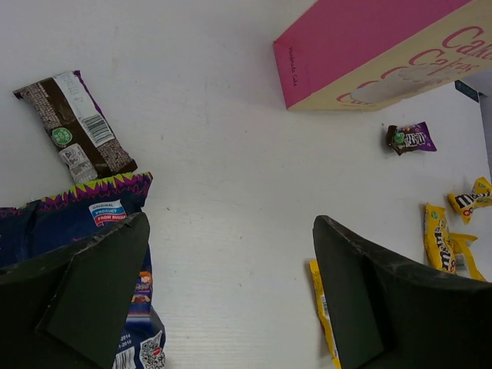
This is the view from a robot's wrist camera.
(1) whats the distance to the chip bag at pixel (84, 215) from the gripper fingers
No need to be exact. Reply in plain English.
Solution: Distance from the fingertips to the chip bag: 149 mm.
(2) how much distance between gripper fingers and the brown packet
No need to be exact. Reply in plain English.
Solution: The Euclidean distance from the gripper fingertips to the brown packet is 216 mm.
